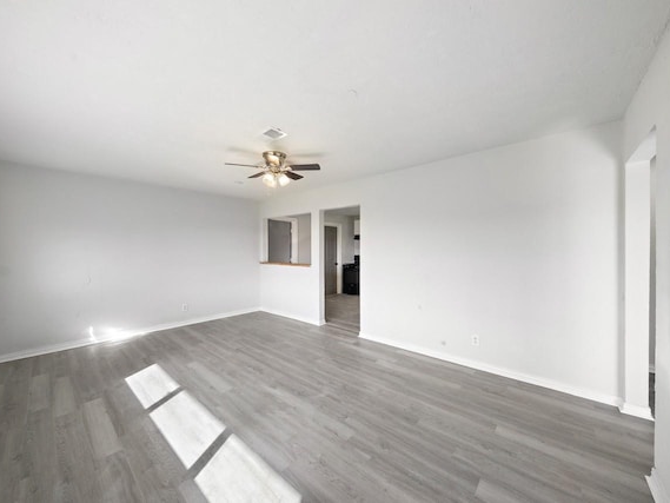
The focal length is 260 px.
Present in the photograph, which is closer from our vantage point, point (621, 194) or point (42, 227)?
point (621, 194)

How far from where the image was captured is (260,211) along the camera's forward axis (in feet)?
19.0

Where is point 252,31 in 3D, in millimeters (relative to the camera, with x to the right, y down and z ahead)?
(-409, -1087, 1296)

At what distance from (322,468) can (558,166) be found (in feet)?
10.4

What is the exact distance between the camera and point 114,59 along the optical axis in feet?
4.81

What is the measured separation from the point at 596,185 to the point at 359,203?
255 cm

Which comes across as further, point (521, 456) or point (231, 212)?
point (231, 212)

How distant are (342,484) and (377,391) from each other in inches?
41.4

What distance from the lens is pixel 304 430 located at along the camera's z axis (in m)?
1.95

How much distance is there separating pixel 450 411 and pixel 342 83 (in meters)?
2.61

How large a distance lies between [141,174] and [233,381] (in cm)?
316

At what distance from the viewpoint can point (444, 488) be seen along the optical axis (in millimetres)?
1496

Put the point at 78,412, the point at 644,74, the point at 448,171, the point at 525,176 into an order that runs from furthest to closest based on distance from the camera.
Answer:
the point at 448,171 > the point at 525,176 > the point at 78,412 > the point at 644,74

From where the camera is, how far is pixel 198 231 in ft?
15.8

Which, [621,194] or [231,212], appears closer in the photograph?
[621,194]

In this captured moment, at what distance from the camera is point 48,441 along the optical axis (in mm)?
1799

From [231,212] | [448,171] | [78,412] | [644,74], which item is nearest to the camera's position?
[644,74]

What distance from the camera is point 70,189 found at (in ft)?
11.7

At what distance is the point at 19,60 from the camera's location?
4.76 feet

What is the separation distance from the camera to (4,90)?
5.64 feet

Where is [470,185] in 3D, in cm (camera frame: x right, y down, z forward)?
(153, -75, 305)

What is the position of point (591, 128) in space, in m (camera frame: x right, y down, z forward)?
(2.26, -1.08, 2.40)

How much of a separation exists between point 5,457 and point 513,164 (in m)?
4.66
